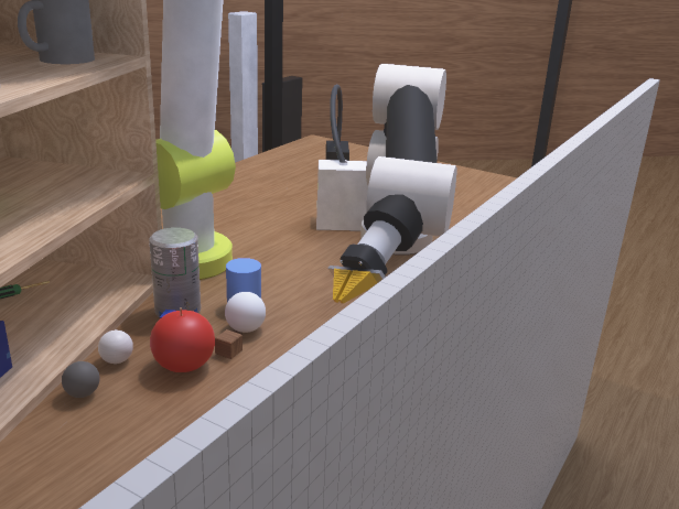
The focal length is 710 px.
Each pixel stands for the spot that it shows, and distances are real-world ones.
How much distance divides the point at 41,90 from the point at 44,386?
342 mm

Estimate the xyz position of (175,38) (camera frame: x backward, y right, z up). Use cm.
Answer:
(-98.2, -22.6, 30.0)

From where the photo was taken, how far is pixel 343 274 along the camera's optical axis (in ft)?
3.008

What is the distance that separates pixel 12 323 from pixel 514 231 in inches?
26.49

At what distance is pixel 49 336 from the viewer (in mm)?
936

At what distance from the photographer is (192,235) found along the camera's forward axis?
98.9 centimetres

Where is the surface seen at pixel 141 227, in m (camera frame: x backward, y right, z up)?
(-1.079, -0.301, 0.041)

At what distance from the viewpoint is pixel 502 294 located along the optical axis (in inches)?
32.40

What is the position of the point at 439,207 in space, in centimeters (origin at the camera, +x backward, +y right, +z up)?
(-93.7, 13.2, 6.2)

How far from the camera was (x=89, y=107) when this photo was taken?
3.337 feet

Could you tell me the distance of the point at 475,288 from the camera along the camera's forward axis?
2.382 ft

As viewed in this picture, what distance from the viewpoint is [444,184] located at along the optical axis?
93.7cm

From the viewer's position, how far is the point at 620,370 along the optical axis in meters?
2.143

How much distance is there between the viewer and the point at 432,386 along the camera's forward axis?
0.688 meters

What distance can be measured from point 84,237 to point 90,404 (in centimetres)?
36.3

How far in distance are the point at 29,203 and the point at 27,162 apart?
7.06 inches
